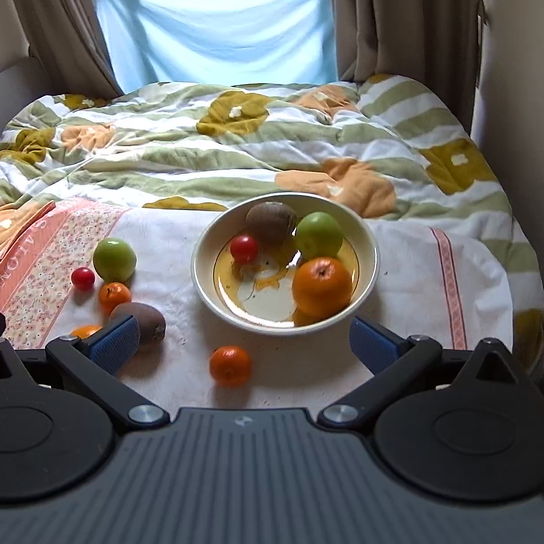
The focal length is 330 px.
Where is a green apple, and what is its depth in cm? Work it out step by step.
Position in the image: (320, 232)
Endpoints: (294, 241), (343, 231)
Span in the image = √((343 - 294)² + (241 - 231)²) = 50 px
Real span ≈ 5.3 cm
Depth = focal length × real span / span in the image = 330 × 5.3 / 50 = 35.0 cm
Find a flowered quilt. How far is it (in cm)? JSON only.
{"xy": [237, 143], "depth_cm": 92.8}
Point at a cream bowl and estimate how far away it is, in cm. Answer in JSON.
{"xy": [363, 232], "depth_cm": 35.2}
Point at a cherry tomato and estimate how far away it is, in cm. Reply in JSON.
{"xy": [244, 248], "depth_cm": 36.7}
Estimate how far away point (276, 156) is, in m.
0.85
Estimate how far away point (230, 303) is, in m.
0.34
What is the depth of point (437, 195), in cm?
66.9
